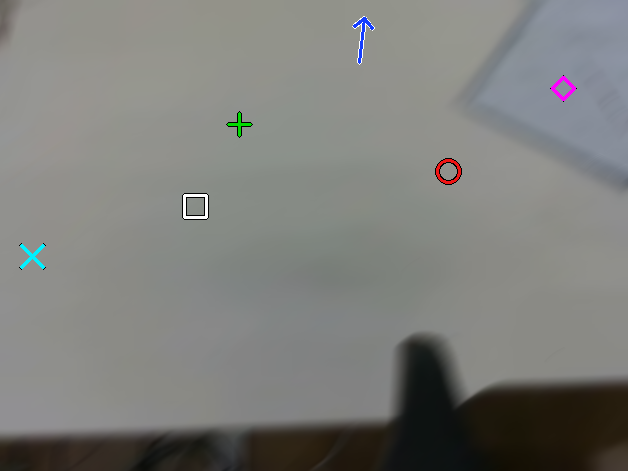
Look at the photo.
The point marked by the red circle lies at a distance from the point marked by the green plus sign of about 19.9 centimetres.
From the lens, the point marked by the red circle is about 54.1 centimetres away.
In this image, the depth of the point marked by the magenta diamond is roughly 57.5 centimetres.
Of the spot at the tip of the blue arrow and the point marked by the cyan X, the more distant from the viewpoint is the spot at the tip of the blue arrow.
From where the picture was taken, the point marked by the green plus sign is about 56.6 centimetres away.
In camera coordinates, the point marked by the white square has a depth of 53.0 centimetres.
